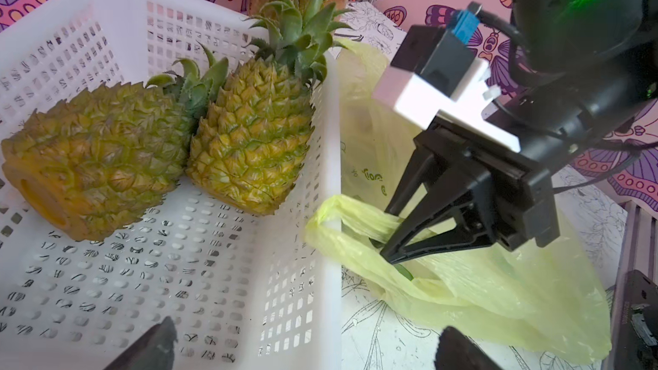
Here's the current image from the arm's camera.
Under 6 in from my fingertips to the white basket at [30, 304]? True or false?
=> false
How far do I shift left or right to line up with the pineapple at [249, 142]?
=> 0.045 m left
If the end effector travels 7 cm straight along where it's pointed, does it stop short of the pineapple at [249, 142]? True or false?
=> true
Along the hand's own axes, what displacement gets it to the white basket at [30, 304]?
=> 0.203 m left, 0.085 m down, 0.088 m forward
